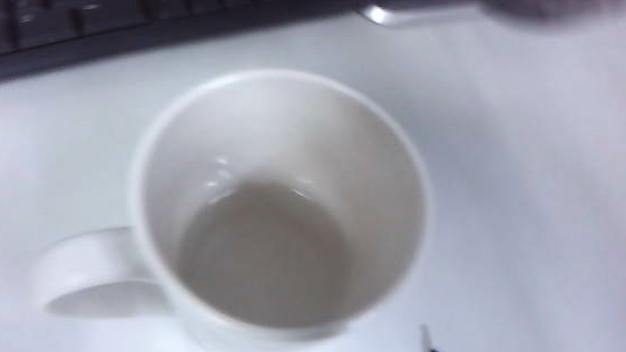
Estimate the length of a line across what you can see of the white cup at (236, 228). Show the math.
Real size ≈ 7.3 cm
Endpoints: (139, 146), (347, 322)
Size in the image = √((347 − 139)² + (322 − 146)²) = 272 px
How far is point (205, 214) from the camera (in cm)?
21.4
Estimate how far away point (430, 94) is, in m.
0.317
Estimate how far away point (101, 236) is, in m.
0.153
